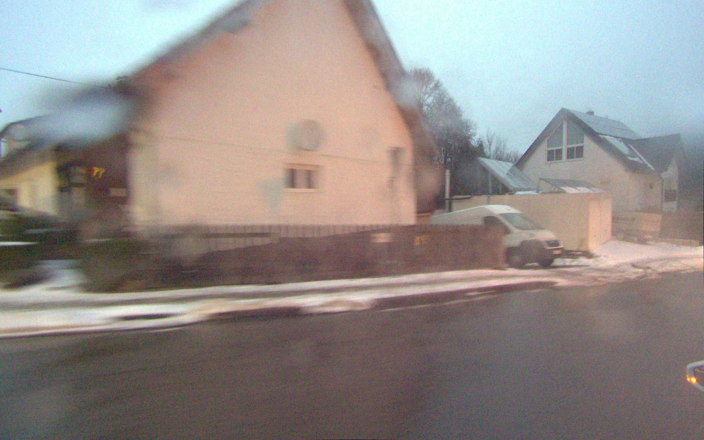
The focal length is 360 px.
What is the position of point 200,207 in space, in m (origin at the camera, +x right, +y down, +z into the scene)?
(-3.37, -0.32, 7.85)

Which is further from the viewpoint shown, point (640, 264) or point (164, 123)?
point (640, 264)

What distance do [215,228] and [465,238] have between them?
21.0 feet

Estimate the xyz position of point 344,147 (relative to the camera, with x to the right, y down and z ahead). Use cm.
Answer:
(-34, -228, 1138)

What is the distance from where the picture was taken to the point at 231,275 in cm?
742

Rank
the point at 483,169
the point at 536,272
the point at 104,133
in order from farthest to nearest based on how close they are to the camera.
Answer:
the point at 483,169 → the point at 536,272 → the point at 104,133

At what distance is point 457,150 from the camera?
21680 mm

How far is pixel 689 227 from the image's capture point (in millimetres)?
22353

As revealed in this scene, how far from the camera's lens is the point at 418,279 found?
8.49m

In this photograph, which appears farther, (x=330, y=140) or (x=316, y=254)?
(x=330, y=140)

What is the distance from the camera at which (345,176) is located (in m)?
11.4

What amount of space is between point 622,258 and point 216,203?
1462 centimetres

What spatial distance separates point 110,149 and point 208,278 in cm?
381

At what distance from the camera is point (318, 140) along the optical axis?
975 centimetres

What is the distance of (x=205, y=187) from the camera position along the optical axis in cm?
793

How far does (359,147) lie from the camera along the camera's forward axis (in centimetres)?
1200

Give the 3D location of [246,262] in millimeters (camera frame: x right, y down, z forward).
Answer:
(-2231, 791, 7486)

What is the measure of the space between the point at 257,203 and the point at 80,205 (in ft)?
18.5

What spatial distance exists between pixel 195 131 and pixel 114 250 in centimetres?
280

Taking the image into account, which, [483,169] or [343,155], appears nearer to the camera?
[343,155]

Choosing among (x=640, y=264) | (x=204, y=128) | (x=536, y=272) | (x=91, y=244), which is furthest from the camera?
(x=640, y=264)

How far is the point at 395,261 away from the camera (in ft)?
28.6

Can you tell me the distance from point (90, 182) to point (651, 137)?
4009 cm
